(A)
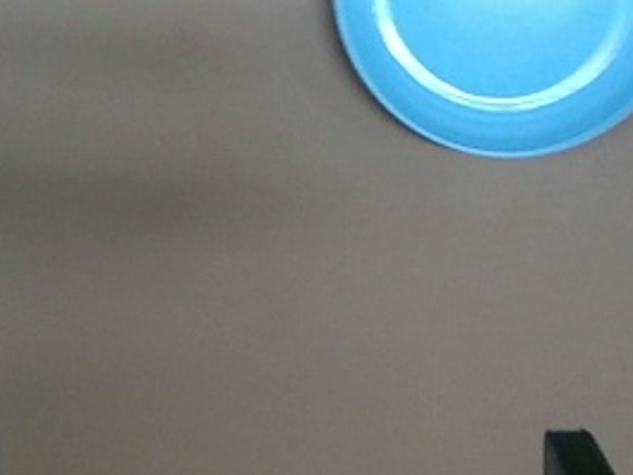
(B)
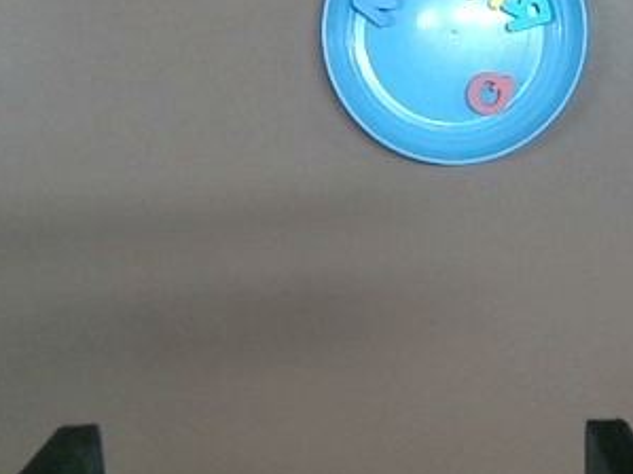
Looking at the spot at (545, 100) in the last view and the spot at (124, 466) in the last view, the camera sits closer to the spot at (545, 100) in the last view.
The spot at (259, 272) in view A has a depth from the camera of 572 mm.
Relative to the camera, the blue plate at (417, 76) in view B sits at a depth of 619 mm.
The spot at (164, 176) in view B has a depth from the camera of 666 mm.
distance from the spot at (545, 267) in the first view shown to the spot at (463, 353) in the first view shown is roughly 73 mm
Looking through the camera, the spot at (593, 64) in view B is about 602 mm away.
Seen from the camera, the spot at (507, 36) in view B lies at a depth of 603 mm.
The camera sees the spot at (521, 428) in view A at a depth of 596 mm.
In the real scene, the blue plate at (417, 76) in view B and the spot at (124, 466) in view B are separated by 399 mm, point to point.
